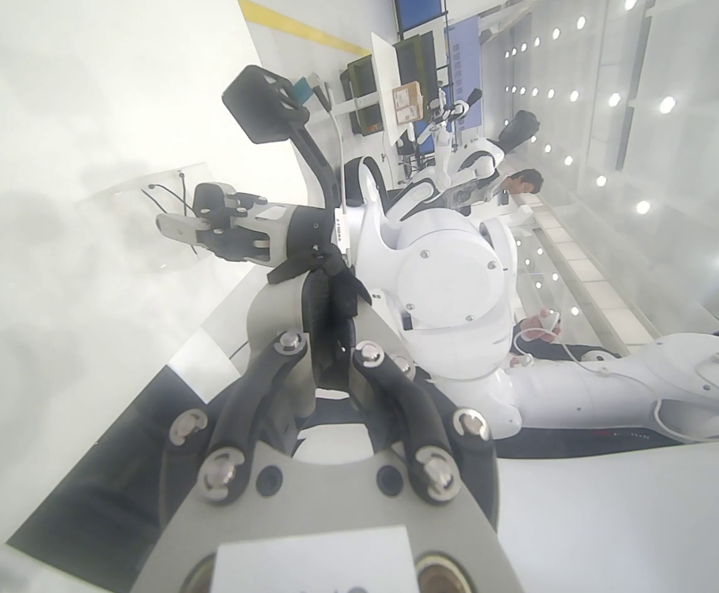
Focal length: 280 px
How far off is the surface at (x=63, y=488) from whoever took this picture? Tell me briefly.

Roughly 433 mm.

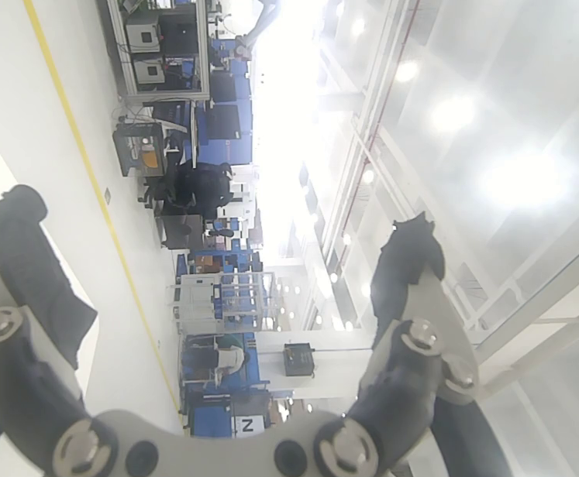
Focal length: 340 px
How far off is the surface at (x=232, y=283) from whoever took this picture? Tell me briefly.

Roughly 6309 mm.

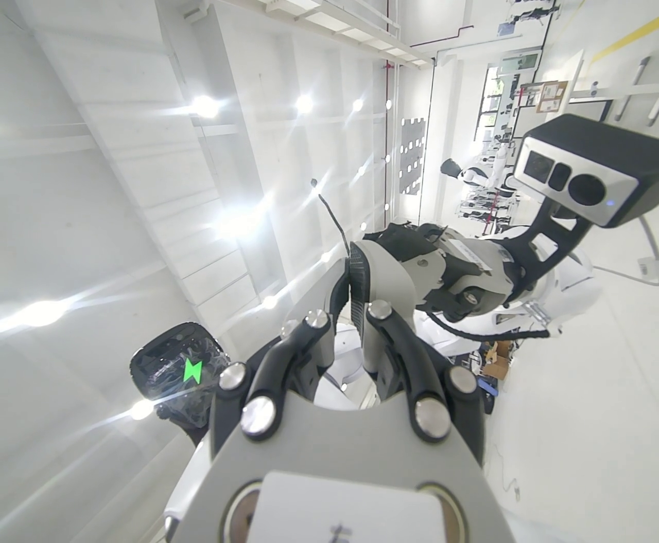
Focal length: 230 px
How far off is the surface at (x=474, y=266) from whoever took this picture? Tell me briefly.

Roughly 155 mm.

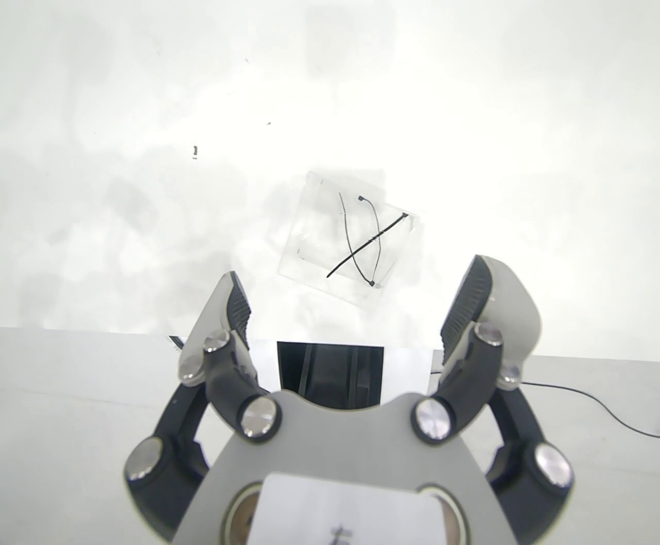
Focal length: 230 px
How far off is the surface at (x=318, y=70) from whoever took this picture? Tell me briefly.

Roughly 186 mm.

